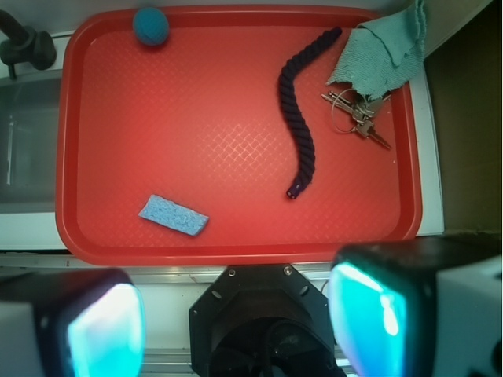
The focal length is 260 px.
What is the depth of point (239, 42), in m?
0.315
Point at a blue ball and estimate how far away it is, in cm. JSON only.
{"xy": [150, 26], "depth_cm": 28.2}
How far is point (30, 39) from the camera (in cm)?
27.5
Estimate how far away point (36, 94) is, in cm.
30.8
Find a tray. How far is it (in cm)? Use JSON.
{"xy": [235, 117], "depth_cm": 30.7}
